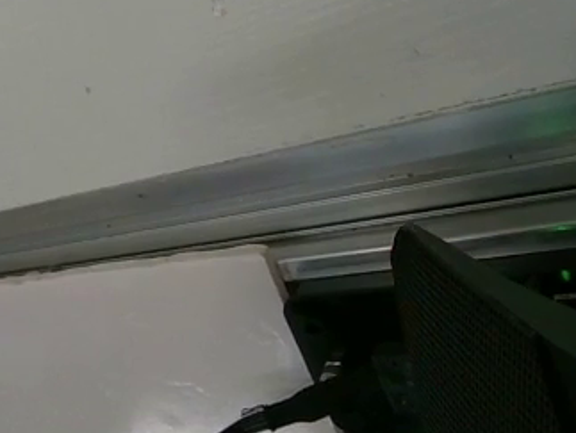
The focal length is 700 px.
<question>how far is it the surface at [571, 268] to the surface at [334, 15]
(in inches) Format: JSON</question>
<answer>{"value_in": 4}</answer>
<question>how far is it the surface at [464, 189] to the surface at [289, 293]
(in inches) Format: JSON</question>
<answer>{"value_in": 3}</answer>
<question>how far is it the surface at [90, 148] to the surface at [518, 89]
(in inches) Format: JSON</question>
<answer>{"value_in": 6}</answer>
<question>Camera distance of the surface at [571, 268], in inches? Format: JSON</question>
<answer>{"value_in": 9}</answer>
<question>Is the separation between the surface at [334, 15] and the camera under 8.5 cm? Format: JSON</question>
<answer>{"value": false}</answer>
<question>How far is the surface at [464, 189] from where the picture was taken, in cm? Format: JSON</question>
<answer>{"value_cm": 24}</answer>
